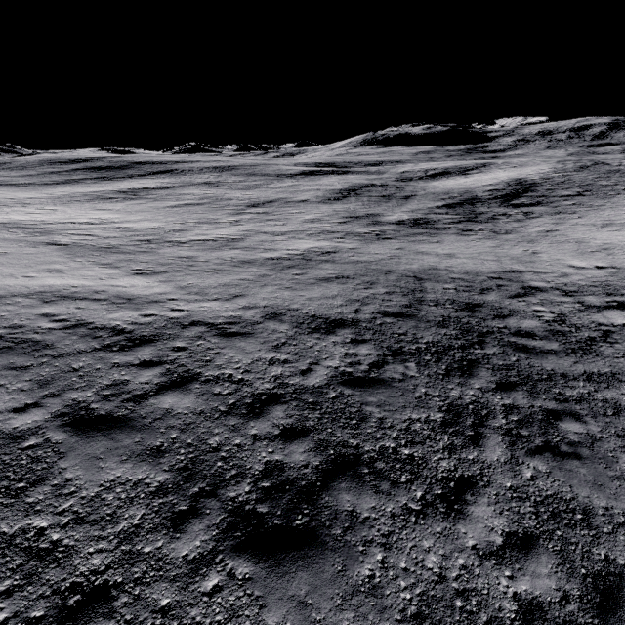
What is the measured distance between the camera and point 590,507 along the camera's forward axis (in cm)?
558

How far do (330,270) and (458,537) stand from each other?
1165 cm

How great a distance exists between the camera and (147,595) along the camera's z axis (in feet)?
13.1

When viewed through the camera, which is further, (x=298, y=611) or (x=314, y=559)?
(x=314, y=559)

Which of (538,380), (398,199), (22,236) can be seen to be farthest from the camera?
(398,199)

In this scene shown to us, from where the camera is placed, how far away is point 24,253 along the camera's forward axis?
14109 millimetres

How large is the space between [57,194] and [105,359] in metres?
44.9

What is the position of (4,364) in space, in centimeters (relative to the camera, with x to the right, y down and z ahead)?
(-710, 120, 720)

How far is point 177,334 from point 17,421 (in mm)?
3914

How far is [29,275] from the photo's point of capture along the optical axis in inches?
457

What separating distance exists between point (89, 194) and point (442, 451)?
1923 inches

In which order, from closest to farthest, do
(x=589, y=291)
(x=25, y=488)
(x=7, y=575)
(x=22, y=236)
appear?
(x=7, y=575) < (x=25, y=488) < (x=589, y=291) < (x=22, y=236)

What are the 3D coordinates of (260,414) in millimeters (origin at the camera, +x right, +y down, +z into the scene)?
(-1132, 2212, 6773)

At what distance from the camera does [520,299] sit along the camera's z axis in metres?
12.9

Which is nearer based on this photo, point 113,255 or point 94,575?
point 94,575

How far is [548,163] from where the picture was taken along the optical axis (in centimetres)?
5044

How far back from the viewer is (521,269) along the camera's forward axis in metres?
16.0

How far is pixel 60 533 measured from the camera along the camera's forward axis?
14.6ft

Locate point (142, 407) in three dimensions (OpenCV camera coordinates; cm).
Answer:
(-359, 201, 658)

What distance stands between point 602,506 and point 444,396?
126 inches

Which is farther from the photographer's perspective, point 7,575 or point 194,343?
point 194,343

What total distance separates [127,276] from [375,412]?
36.9ft

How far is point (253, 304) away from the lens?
11.5 meters
